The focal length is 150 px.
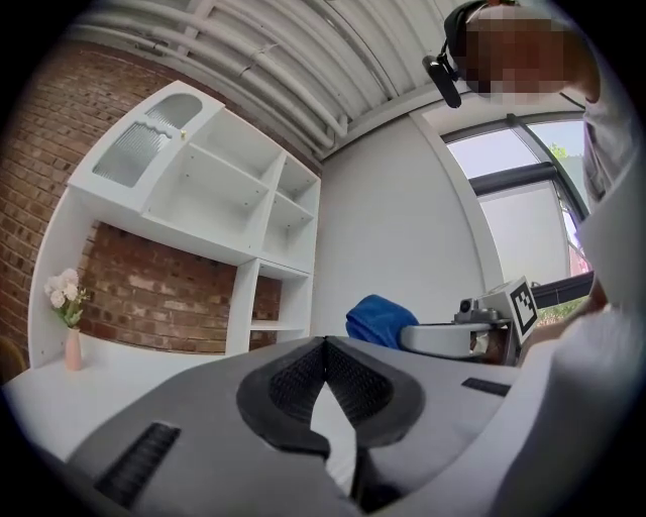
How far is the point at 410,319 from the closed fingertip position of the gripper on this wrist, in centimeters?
9.7

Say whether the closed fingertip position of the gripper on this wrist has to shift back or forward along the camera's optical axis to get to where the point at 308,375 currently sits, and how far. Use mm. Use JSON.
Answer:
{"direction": "back", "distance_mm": 31}

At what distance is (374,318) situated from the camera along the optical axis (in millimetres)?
154

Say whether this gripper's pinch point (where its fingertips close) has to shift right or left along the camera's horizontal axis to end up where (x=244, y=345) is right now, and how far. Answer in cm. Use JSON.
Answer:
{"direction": "left", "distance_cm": 27.8}

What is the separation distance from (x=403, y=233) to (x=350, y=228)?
394 millimetres

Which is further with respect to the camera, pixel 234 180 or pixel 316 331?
pixel 316 331

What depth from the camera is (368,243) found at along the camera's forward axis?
3.231ft

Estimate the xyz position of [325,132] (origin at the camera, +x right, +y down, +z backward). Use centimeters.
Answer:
(1.8, -136.1, -137.2)

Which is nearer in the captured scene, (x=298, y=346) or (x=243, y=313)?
(x=298, y=346)

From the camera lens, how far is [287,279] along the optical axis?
821 millimetres

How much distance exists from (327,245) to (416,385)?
3.918 ft

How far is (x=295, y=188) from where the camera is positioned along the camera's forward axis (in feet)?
3.384

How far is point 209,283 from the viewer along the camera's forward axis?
0.644 meters

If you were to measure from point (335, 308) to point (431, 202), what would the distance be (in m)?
0.912

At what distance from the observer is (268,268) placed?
0.622 metres

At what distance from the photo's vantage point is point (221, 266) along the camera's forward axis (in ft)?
2.315

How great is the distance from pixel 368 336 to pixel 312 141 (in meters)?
1.705

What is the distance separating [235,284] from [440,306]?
977mm

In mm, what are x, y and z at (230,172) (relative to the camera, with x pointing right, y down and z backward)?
(-395, -367, -536)

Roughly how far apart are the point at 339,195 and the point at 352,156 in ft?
1.712

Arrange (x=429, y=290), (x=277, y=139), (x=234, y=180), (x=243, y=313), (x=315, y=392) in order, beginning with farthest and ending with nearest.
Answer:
(x=277, y=139)
(x=429, y=290)
(x=234, y=180)
(x=243, y=313)
(x=315, y=392)

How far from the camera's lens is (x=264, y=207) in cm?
62.0

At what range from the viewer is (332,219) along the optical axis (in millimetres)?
1284

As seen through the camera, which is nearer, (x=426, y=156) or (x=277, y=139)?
(x=426, y=156)

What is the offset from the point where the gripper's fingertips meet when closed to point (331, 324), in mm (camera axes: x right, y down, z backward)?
(44, 394, -870)

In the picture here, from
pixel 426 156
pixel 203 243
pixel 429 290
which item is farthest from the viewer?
pixel 426 156

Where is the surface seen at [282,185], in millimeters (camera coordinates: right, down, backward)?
(-296, -521, -1000)
